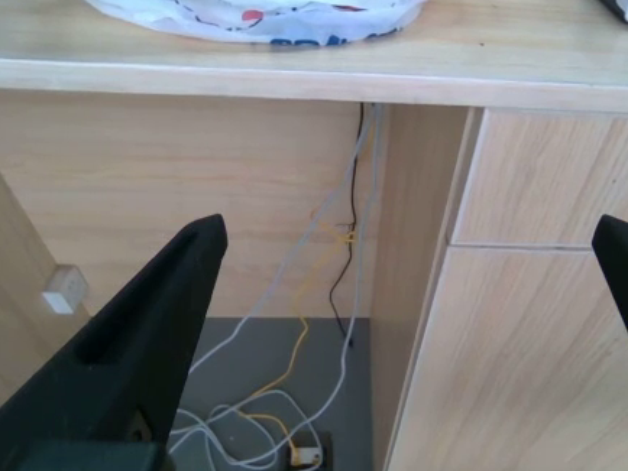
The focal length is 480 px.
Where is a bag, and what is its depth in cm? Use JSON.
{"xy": [252, 10], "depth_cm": 28.8}
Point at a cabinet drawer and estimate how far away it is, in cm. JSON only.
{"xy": [567, 168], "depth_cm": 34.5}
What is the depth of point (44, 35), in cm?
29.6
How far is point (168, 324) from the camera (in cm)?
9.4
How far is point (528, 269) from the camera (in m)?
0.42
